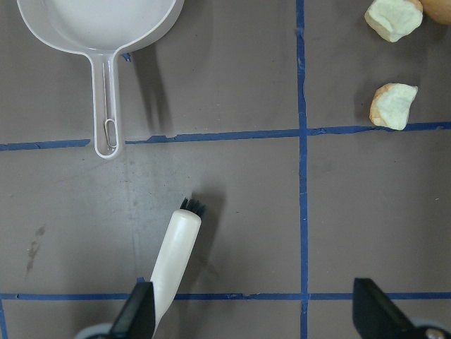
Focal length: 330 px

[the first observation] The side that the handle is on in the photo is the left.
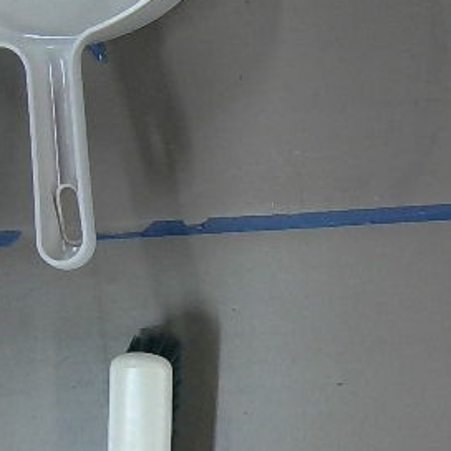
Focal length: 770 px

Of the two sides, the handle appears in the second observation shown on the left.
